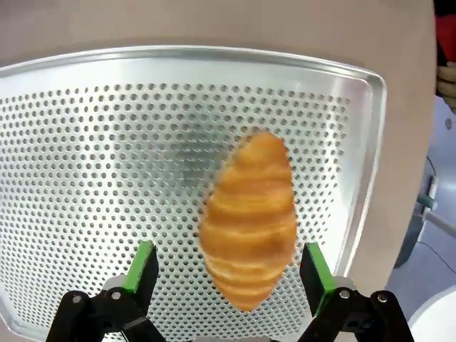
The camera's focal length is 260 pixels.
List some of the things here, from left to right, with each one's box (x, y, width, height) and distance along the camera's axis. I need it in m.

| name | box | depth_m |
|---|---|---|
| perforated metal tray | [0, 46, 386, 295] | 0.171 |
| golden brown croissant | [200, 133, 96, 178] | 0.155 |

